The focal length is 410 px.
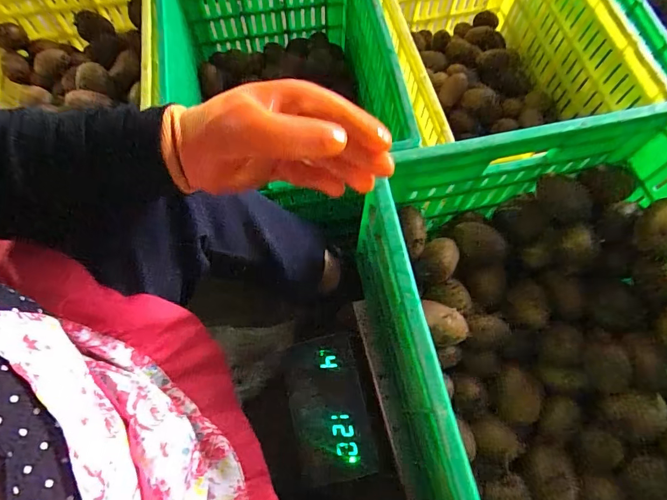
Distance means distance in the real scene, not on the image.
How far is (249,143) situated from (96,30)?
0.72m

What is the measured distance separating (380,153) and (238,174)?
0.11 metres

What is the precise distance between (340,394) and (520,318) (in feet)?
0.88

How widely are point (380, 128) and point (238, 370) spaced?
475 mm

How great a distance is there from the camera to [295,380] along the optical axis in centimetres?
60.9

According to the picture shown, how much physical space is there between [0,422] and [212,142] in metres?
0.20

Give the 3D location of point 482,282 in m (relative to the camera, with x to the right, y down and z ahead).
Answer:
(0.190, 0.041, 0.520)

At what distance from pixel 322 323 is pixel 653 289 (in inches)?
16.63

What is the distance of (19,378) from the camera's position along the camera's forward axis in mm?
222

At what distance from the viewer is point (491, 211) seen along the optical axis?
21.81 inches

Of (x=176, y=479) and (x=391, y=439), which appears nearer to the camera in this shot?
(x=176, y=479)

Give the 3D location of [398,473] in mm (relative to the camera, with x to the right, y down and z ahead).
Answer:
(85, 292, 528)

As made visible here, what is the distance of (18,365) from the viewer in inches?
8.86

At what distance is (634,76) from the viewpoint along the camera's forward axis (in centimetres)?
66.9

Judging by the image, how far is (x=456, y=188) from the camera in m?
0.48

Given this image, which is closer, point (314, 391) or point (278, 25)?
point (314, 391)

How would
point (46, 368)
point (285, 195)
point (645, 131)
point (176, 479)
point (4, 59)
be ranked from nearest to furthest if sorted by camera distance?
point (46, 368)
point (176, 479)
point (645, 131)
point (285, 195)
point (4, 59)

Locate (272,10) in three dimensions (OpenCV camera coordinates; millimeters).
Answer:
(-120, -472, 807)

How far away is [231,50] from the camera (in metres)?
0.86

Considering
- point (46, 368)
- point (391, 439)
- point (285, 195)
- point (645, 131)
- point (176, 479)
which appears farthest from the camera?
point (285, 195)

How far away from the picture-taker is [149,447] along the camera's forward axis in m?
0.35

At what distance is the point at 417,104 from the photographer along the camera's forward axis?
65.9 cm
